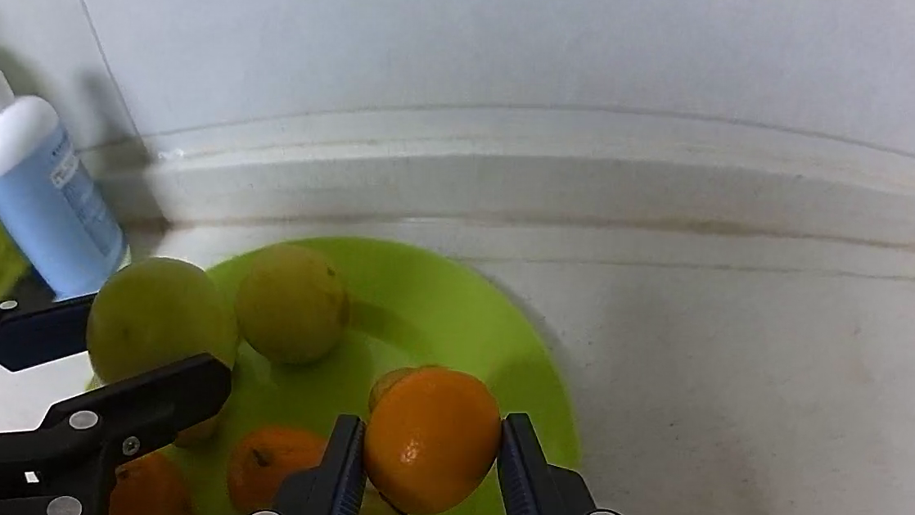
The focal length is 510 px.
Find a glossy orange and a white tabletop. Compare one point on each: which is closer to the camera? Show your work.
Glossy orange: pixel (434, 442), depth ≈ 10.5 cm
White tabletop: pixel (794, 385), depth ≈ 18.7 cm
Depths: 10.5 < 18.7
Answer: glossy orange
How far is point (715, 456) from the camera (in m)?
0.174
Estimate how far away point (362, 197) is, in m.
0.276
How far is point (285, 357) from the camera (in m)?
0.201
